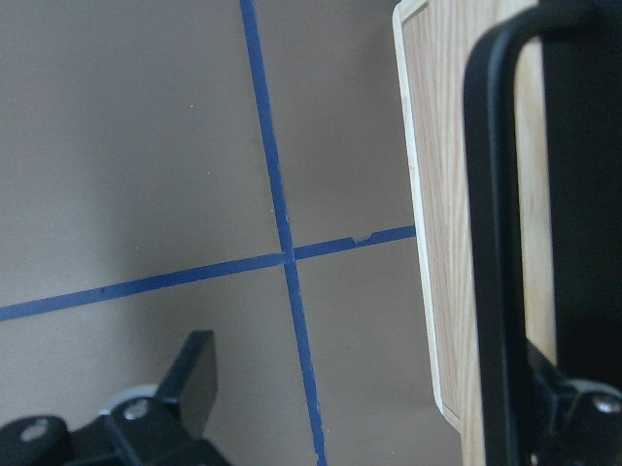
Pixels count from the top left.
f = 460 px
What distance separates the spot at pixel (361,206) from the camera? approx. 367 mm
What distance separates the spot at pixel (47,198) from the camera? approx. 316 mm
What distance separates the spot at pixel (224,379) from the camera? approx. 361 mm
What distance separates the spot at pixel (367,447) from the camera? approx. 397 mm
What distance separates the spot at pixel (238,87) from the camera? approx. 334 mm
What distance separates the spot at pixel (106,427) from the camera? approx. 95 mm
